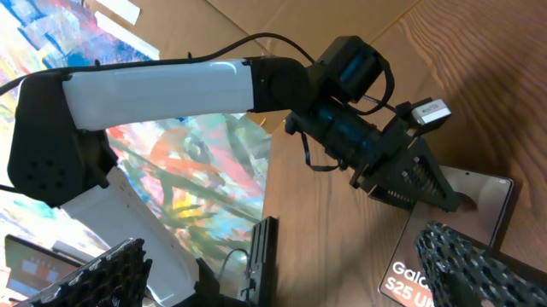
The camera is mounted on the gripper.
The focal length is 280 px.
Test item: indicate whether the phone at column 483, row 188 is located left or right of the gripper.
right
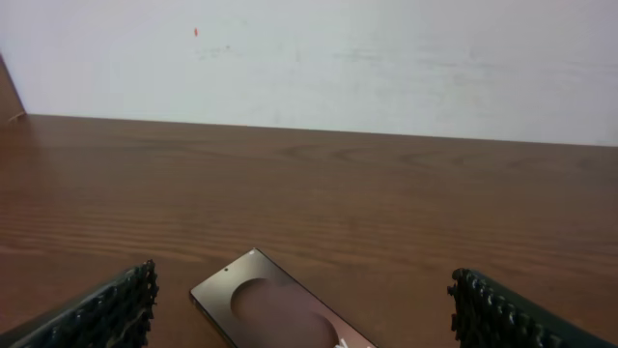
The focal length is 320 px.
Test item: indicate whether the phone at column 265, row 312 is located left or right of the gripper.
left
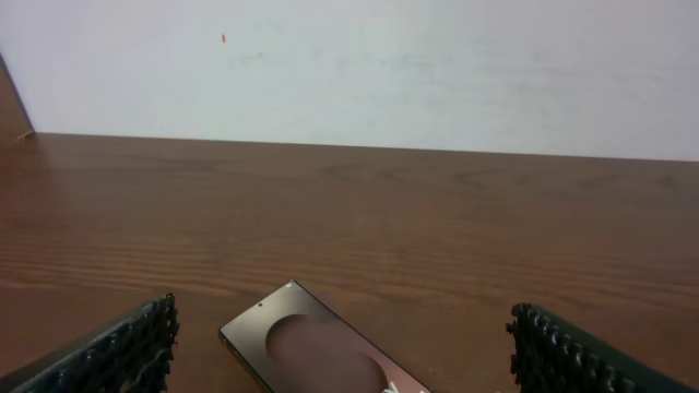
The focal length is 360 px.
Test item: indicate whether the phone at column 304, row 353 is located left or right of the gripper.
left
